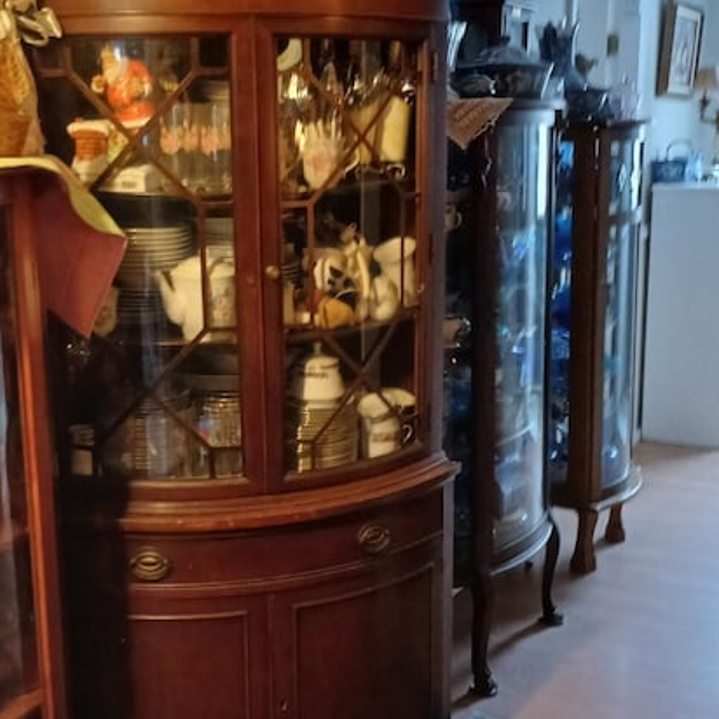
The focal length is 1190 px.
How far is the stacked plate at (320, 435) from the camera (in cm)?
225.2
